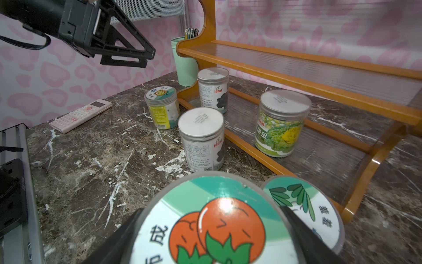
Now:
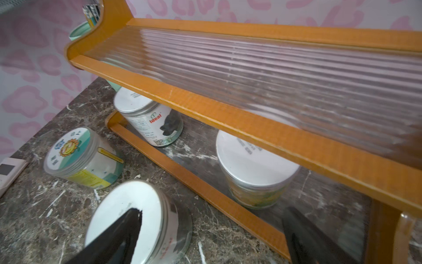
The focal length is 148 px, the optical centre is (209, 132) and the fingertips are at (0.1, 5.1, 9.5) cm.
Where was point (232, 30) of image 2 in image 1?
[279, 52]
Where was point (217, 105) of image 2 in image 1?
[270, 71]
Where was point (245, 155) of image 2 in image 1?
[277, 102]
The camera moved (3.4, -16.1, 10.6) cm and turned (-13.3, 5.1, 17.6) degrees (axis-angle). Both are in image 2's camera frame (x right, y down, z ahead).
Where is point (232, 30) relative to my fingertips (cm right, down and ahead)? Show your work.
Same point in image 1: (279, 52)
Lens distortion: small, but non-square pixels can throw off triangulation
Depth by eye: about 19.6 cm
Right of the camera: about 3.1 cm
Down from the camera: about -12.7 cm
From the fingertips = (right, down, depth) - fingertips = (3.1, -12.7, 19.6) - (0.1, 5.1, 9.5) = (3.0, -17.8, 10.1) cm
Is that point where the fingertips would close? no
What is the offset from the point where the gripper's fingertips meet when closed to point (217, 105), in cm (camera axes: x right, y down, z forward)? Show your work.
Same point in image 1: (270, 71)
Lens distortion: small
With the camera's turn undone = (270, 71) rotated by (13.3, -5.1, -17.6) degrees = (234, 12)
Parallax in y = 12 - 105 = -93 px
Pixels from centre = 12 - 132 = -120 px
Depth = (focal length * move down - pixels from centre * move ahead) / parallax = (148 * (-16.1) - (-120) * 10.6) / (-93) = (-2382.8 - (-1272)) / (-93) = -1110.8 / (-93) = 11.9 cm
Right of the camera: about 0.7 cm
Down from the camera: about -2.0 cm
From the fingertips = (right, down, depth) - fingertips = (0.7, -2.0, 11.9) - (0.1, 5.1, 9.5) = (0.6, -7.1, 2.4) cm
Is that point where the fingertips would close? no
